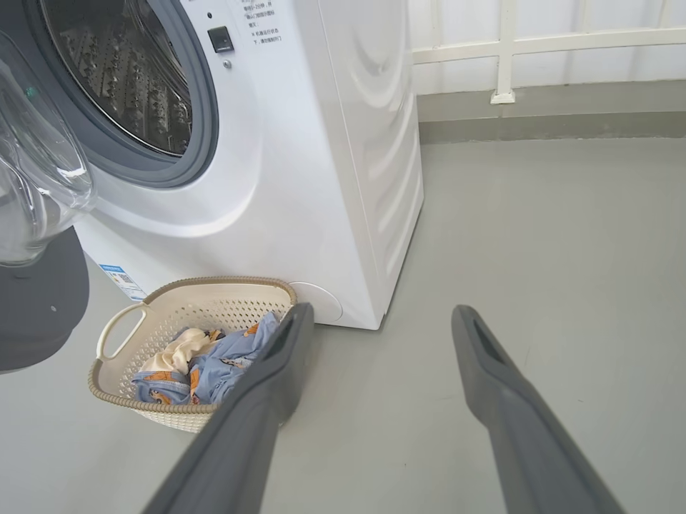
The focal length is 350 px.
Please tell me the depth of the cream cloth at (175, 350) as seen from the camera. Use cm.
~55.8 centimetres.
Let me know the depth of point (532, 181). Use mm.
~838 millimetres.
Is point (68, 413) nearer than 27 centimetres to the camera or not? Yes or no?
No.
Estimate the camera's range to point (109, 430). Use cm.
~58.6 centimetres.
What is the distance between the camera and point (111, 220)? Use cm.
~61.3 centimetres.
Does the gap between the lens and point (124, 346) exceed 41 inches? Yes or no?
No.
